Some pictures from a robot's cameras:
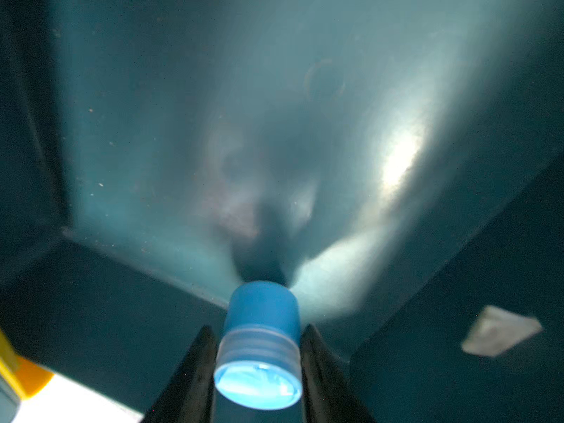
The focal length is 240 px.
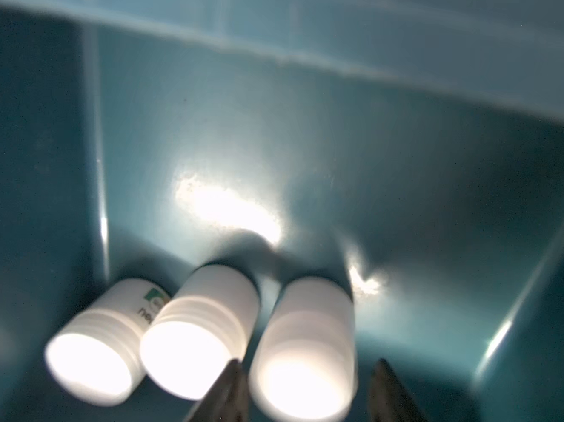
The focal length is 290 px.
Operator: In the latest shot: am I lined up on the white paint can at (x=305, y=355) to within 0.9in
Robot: Yes
